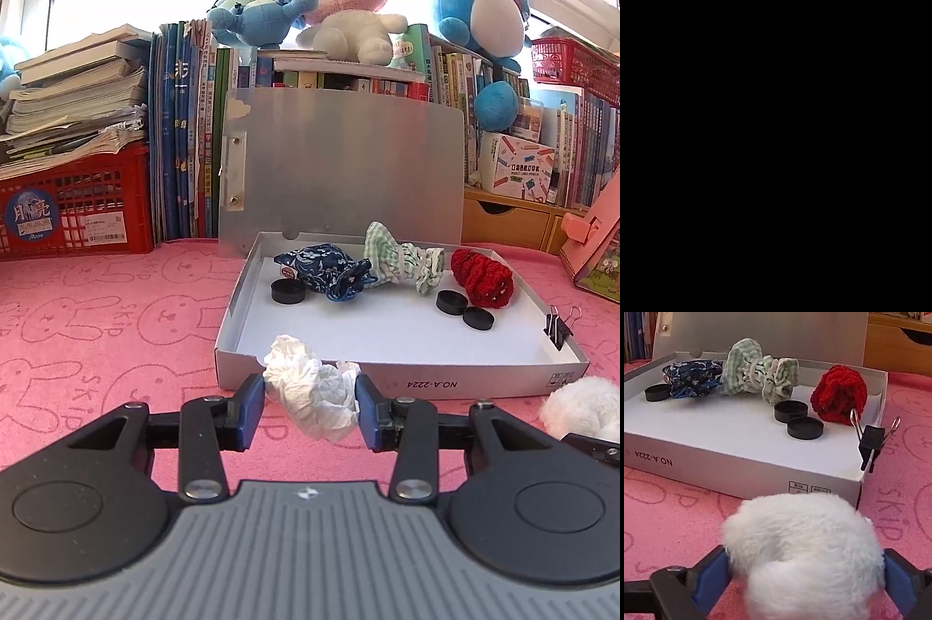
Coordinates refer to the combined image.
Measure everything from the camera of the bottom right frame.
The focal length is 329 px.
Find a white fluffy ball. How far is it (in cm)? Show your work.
Position in the image: (806, 542)
Edges: (732, 570), (884, 562)
Apparent size = √((884 - 732)² + (570 - 562)²) = 152 px
Real size ≈ 6.0 cm
Distance = focal length · real size / apparent size = 329 · 6.0 / 152 = 13.0 cm
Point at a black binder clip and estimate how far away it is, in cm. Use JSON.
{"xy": [872, 441], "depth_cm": 22.9}
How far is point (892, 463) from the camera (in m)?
0.274
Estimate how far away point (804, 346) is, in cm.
41.8
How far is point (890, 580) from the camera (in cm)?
11.8
